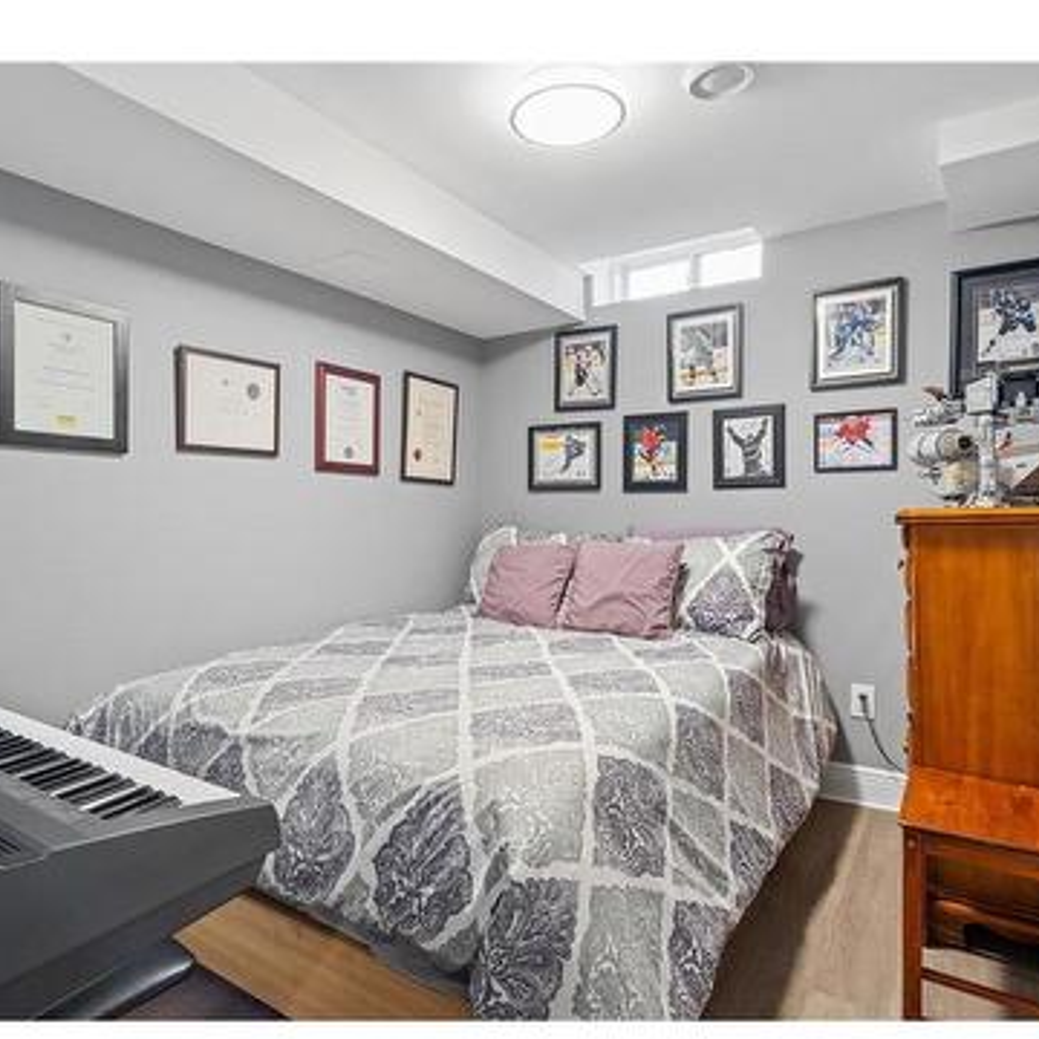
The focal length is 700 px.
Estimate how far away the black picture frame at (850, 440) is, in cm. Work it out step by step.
Edges: (812, 439), (898, 439)
Real size ~ 33.7 cm
Size in pixels = 898 - 812 = 86 px
Depth = focal length * real size / size in pixels = 700 * 33.7 / 86 = 274.3 cm
